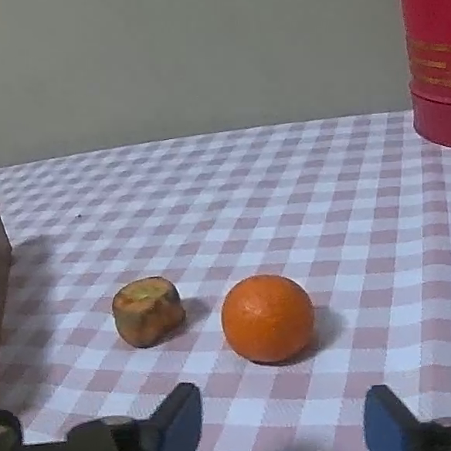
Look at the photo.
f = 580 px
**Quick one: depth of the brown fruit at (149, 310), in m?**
0.260 m, roughly.

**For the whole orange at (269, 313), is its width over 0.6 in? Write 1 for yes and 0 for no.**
1

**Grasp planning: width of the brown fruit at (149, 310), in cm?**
Maybe 3.3 cm.

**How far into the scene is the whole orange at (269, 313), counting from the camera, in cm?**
Maybe 22.7 cm.

